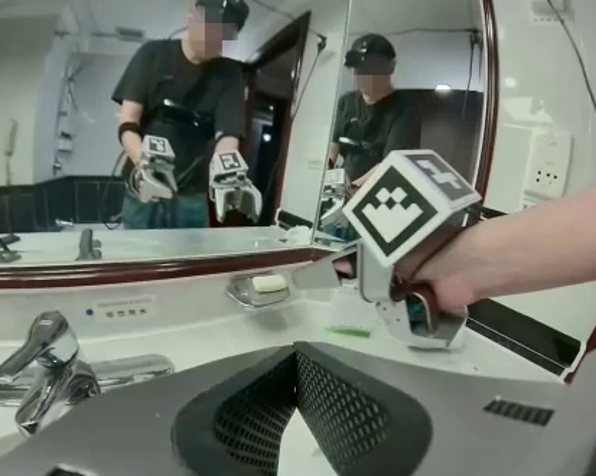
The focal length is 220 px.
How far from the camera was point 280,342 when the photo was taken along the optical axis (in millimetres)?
365

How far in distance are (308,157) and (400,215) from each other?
33.00 inches

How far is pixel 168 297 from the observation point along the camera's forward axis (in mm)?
315

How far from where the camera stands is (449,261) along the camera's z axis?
14.8 cm

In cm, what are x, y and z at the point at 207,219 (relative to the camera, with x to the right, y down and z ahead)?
(-42.6, -8.5, 96.8)

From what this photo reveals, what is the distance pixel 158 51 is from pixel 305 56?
0.650 m

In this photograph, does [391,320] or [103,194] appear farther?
[103,194]

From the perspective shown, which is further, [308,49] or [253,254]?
[308,49]

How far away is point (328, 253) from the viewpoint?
0.479 meters

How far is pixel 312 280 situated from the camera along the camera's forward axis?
0.821 feet

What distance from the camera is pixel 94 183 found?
1577mm

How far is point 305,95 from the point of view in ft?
2.911

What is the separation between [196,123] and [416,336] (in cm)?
98.2

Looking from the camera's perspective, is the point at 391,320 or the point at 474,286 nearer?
the point at 474,286

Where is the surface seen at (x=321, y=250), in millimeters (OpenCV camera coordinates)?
(51, 27, 479)

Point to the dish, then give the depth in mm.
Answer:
[250, 293], 353 mm

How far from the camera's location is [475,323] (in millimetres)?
432

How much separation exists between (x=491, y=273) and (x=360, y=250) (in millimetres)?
104
